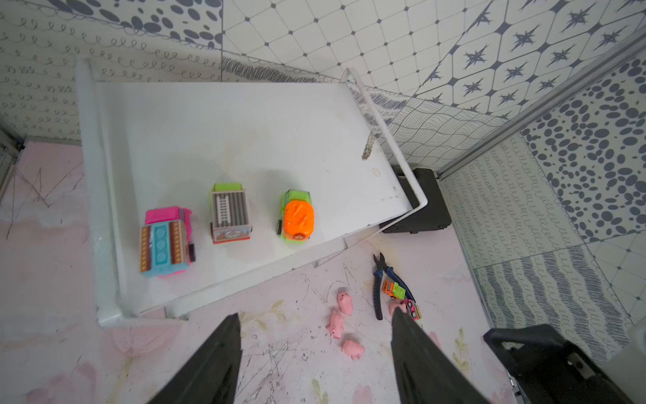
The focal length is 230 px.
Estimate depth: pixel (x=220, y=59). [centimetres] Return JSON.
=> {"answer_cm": 38.9}
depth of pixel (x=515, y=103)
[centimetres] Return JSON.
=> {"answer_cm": 63.5}
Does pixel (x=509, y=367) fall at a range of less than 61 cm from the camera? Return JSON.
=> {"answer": true}
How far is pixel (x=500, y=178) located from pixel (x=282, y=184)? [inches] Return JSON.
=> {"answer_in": 31.5}
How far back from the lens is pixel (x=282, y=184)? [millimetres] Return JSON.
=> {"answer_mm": 233}
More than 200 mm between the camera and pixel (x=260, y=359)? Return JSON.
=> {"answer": true}
